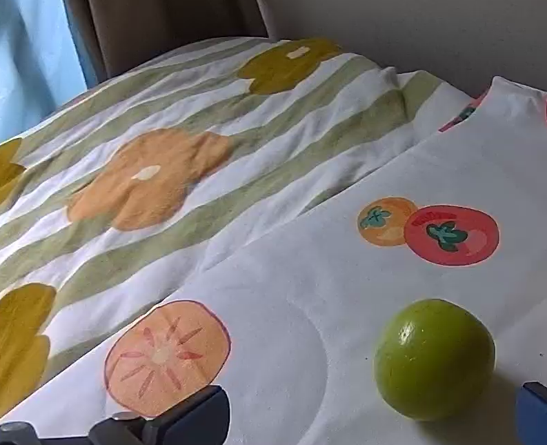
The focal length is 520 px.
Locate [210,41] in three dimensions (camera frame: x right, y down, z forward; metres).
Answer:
(-0.184, -0.492, 1.341)

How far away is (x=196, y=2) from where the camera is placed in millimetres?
1408

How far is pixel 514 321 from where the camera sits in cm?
25.5

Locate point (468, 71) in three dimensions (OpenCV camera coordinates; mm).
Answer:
(389, -322, 983)

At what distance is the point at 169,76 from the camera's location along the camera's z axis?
1114mm

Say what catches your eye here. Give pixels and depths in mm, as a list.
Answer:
- fruit-print cloth (520, 168): 353 mm
- flowered quilt (107, 182): 850 mm
- green fruit (434, 359): 204 mm

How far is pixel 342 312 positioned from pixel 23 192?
2.714ft

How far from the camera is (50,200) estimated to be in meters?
0.86

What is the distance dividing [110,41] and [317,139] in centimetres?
84.2

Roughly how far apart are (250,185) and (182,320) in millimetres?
442

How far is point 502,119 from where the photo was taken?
0.40 meters

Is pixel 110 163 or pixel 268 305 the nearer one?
pixel 268 305

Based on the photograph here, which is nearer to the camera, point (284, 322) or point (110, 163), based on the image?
point (284, 322)

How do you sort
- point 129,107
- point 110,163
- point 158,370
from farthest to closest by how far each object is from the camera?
point 129,107
point 110,163
point 158,370

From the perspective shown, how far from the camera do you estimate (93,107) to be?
108.2 centimetres

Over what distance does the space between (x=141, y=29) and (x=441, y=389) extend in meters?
1.38

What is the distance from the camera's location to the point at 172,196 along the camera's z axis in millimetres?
768

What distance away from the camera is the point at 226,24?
146.6 cm
